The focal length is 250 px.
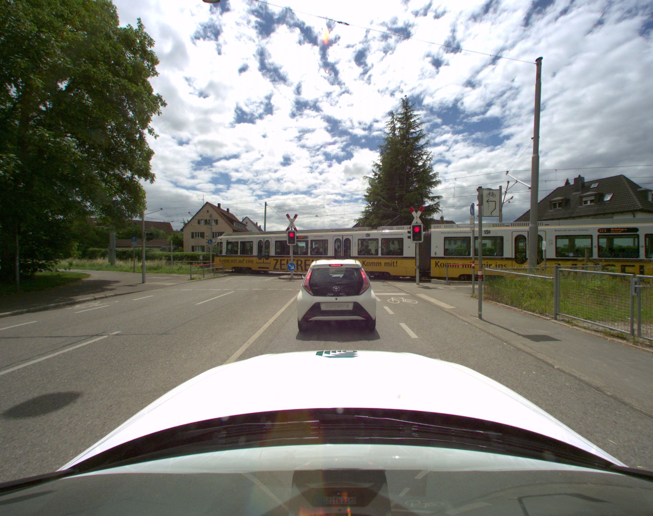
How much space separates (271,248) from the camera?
71.0 feet

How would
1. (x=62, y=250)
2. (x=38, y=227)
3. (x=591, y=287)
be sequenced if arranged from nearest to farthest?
(x=591, y=287) < (x=38, y=227) < (x=62, y=250)

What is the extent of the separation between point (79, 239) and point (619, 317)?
23042 millimetres

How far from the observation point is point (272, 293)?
34.6ft

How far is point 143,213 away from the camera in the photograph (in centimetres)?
1672

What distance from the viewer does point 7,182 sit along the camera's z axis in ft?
26.1

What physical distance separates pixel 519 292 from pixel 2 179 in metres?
15.9

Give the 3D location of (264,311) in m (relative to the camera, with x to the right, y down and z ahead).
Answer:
(-1.73, 1.46, 7.17)

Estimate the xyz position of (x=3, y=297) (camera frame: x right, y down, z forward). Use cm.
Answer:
(-1207, 144, 982)

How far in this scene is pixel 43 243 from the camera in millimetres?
13317

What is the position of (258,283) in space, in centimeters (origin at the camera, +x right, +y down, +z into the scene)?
(-382, 142, 1447)

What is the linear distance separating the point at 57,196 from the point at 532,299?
52.3 feet

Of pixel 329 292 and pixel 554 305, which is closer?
pixel 329 292

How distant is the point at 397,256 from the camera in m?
16.9

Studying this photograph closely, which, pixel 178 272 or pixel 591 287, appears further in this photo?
pixel 178 272

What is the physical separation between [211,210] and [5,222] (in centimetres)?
4543

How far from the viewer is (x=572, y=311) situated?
575 cm

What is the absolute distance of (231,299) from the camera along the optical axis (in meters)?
9.14

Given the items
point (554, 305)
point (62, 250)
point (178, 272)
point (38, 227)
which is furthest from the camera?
point (178, 272)

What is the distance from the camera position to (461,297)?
8723 millimetres

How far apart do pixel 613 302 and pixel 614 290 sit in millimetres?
1241

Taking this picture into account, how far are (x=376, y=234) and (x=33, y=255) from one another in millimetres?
19148

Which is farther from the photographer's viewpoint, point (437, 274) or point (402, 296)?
point (437, 274)
